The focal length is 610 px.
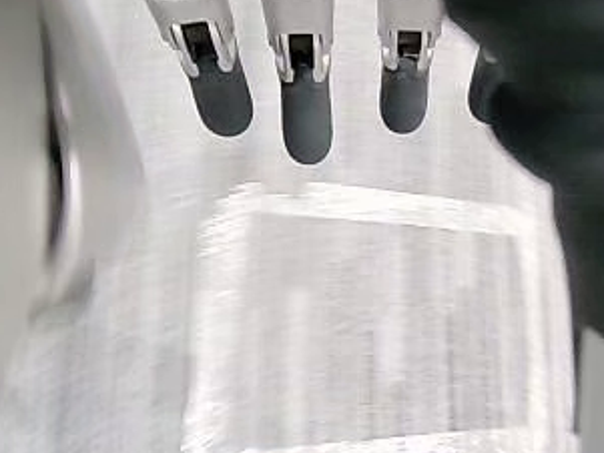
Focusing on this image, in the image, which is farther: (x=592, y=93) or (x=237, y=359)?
(x=237, y=359)

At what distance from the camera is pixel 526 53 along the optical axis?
0.052 m

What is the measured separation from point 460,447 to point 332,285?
0.798 feet

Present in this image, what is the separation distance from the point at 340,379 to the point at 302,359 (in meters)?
0.049

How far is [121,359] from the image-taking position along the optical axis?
1.817ft

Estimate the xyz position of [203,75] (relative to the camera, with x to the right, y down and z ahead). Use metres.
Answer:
(-0.024, -0.038, 0.154)

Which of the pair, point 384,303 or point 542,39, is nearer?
point 542,39

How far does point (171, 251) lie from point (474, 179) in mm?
385

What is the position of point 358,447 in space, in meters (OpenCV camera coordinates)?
(0.060, 0.232, 0.632)

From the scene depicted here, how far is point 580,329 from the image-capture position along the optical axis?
0.211ft

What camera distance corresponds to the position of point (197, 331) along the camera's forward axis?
1.916ft

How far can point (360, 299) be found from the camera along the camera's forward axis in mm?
658

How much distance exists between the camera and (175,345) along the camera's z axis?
57.4 cm

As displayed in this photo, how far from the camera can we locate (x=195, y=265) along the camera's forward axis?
59.2 centimetres

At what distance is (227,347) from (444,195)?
0.318 m

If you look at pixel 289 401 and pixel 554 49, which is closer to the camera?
pixel 554 49

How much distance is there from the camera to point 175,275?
583mm

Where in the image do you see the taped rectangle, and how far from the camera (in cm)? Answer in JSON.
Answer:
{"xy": [366, 341], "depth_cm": 65.2}
